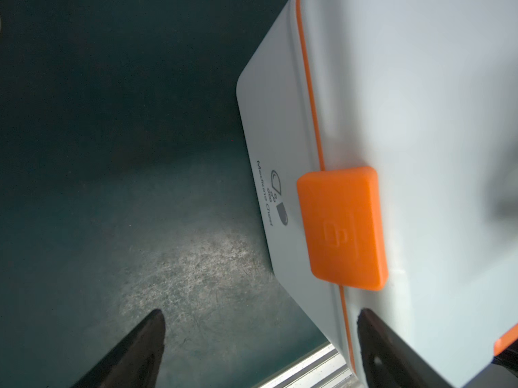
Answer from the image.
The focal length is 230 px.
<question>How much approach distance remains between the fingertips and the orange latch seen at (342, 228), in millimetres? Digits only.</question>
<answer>20</answer>
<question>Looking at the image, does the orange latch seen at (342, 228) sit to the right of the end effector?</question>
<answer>Yes</answer>
